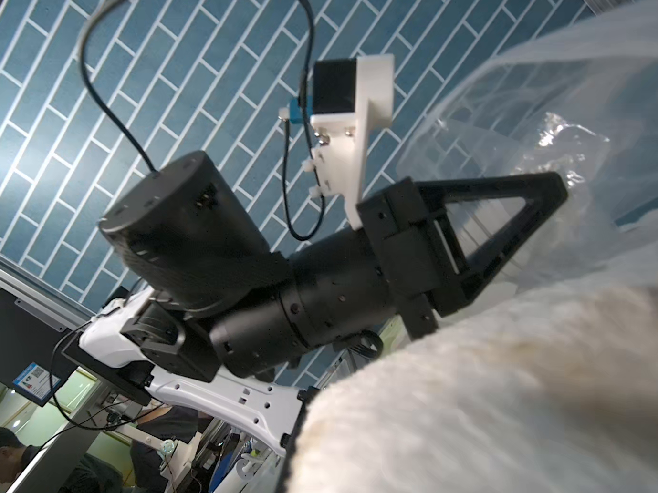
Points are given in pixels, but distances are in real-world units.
[request] how far the spot at [267, 297] from the spot at [414, 254]
A rough figure will do. Say it as you would aloud.
[reply] Eight centimetres.
[request] The spot at [57, 221] closer than the spot at [414, 254]? (Y/N)
[reply] N.
[request] Need to know the nearer one: the spot at [203, 121] or the spot at [267, 297].
[reply] The spot at [267, 297].
[request] Estimate the camera's range to the spot at [598, 10]. A rough figure will do. Say it as you would aloud.
[reply] Sixty-two centimetres.
[request] Please compute the straight-line distance between the spot at [57, 221] and the spot at [598, 10]. A rough figure will do. Say it as you would aloud.
[reply] One hundred six centimetres.
[request] Looking at this photo, is the spot at [394, 252] or the spot at [262, 189] farther from where the picture was taken?
[reply] The spot at [262, 189].
[request] Give an estimate of the distance between the spot at [262, 189] and the spot at [203, 121]. A rough figure will do. Say it as you would aloud.
[reply] Fifteen centimetres.
